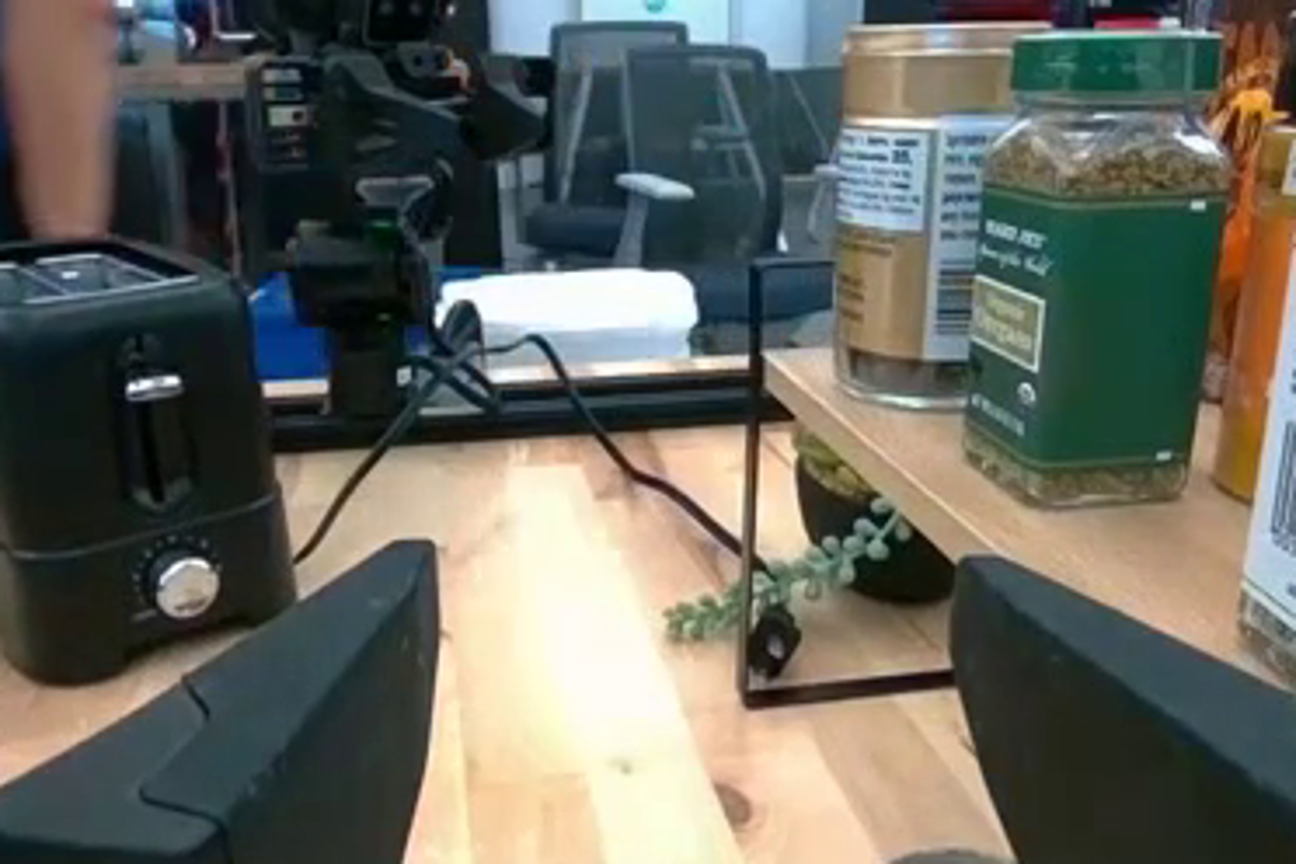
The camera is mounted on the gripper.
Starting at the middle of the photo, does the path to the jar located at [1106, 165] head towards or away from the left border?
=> away from
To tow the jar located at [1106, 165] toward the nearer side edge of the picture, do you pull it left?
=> no
